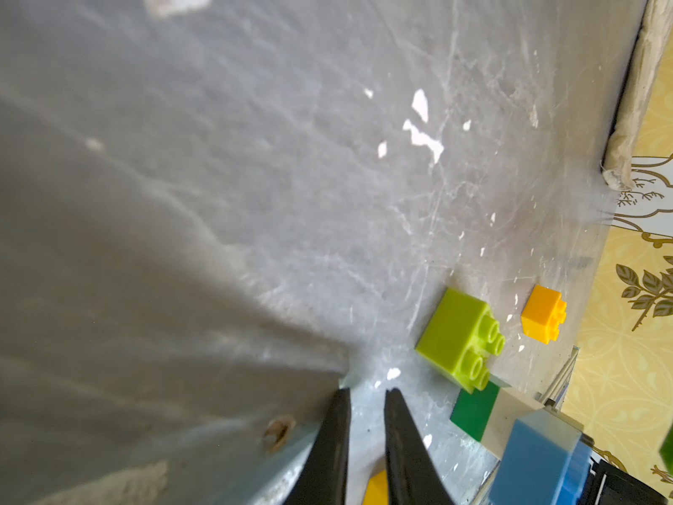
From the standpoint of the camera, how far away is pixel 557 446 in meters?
0.097

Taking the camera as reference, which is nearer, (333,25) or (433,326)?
(333,25)

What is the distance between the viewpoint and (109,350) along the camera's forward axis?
5.4 centimetres

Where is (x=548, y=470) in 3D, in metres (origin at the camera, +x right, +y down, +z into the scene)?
(0.078, 0.075, 0.097)

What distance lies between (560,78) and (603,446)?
74.4cm

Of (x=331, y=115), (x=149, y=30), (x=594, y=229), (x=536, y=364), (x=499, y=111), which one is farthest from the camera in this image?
(x=594, y=229)

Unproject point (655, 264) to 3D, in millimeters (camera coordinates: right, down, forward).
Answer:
(590, 20, 464)

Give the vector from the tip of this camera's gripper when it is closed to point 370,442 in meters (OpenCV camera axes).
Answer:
(0.005, 0.024, 0.020)

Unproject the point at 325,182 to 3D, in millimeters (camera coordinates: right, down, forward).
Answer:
(-2, -17, 72)

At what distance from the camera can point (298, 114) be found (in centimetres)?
6.3

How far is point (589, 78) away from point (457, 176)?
184mm

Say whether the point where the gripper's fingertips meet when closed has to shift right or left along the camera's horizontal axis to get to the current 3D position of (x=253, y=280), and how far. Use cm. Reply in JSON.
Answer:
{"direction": "left", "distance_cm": 2.8}

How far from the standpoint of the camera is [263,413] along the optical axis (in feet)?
0.256

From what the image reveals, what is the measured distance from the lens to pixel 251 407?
0.247 ft

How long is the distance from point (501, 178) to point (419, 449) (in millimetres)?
122

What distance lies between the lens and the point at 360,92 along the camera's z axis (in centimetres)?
7.2

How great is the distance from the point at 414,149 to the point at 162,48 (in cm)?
6.8

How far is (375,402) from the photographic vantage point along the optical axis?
0.112 metres

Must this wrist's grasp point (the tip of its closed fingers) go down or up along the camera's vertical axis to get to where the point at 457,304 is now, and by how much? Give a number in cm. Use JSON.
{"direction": "up", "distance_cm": 2.7}

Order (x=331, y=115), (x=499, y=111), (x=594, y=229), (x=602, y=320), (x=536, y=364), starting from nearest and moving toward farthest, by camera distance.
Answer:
(x=331, y=115) < (x=499, y=111) < (x=536, y=364) < (x=594, y=229) < (x=602, y=320)

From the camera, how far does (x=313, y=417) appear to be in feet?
0.299

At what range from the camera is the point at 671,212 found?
0.444m

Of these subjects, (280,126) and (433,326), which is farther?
(433,326)

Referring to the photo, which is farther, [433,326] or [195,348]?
[433,326]

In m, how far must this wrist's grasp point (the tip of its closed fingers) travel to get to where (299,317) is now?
0.042

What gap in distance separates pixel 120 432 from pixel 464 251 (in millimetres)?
128

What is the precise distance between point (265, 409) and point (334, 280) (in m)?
0.037
